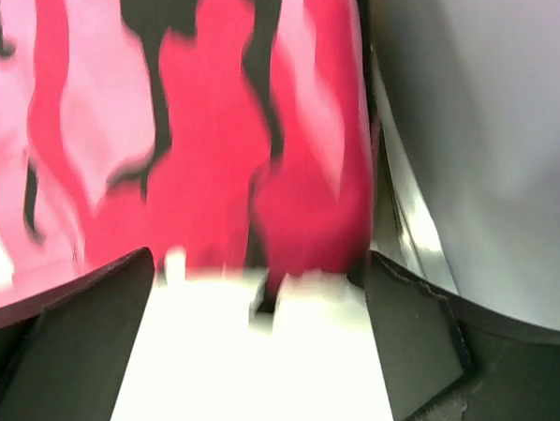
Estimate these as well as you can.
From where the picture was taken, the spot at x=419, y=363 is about 4 in away.
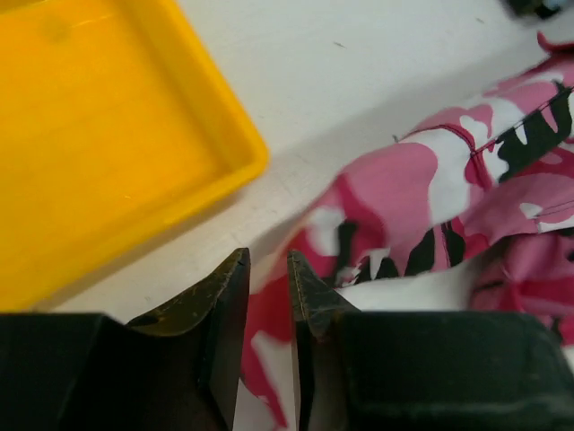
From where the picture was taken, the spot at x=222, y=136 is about 11 in away.
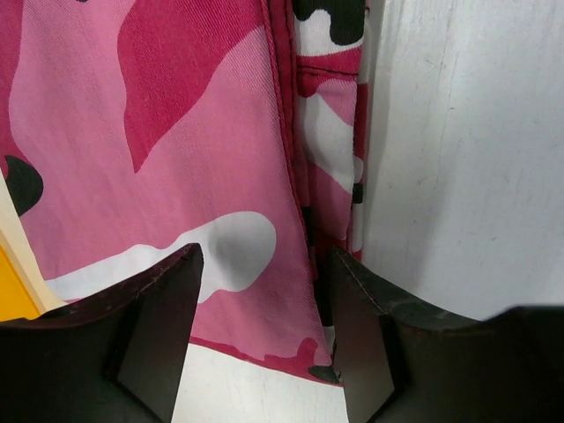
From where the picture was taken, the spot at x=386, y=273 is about 6 in away.
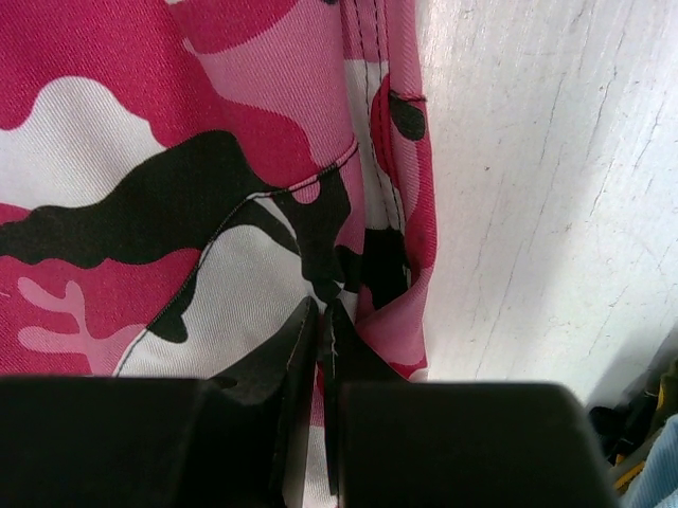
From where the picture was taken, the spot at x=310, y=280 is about 5 in away.
